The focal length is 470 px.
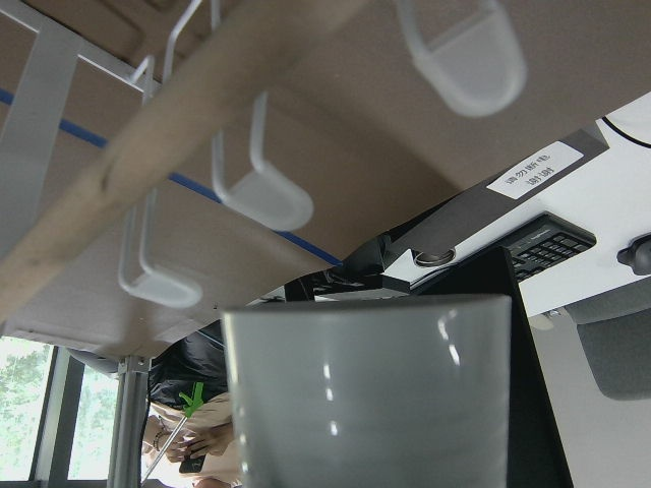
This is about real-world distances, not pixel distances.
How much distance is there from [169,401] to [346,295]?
128.8cm

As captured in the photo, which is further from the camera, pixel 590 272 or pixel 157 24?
pixel 590 272

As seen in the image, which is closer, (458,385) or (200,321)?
(458,385)

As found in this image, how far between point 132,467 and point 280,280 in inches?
12.89

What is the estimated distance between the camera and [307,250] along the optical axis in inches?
18.74

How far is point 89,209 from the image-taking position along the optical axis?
0.11 metres

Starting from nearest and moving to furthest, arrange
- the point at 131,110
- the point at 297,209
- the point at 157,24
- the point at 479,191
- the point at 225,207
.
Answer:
the point at 297,209 < the point at 157,24 < the point at 131,110 < the point at 225,207 < the point at 479,191

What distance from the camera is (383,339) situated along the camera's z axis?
0.314 ft

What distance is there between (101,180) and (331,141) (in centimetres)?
25.9

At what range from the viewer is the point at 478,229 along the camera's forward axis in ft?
1.78

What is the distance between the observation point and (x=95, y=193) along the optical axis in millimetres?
102

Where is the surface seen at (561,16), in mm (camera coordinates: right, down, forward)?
(139, -133, 276)

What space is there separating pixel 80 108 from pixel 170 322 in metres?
0.36

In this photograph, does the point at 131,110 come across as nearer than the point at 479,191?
Yes

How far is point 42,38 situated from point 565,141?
1.337 feet

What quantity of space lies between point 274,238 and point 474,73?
0.36 meters

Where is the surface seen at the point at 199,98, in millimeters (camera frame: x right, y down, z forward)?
(-23, -26, 84)

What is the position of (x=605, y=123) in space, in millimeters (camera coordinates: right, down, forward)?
(290, -124, 488)

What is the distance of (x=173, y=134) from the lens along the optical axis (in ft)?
0.29

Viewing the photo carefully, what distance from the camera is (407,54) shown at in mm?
289

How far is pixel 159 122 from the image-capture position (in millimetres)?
88

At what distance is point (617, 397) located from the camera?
1.41 m

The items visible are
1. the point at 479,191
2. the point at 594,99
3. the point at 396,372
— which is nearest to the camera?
the point at 396,372
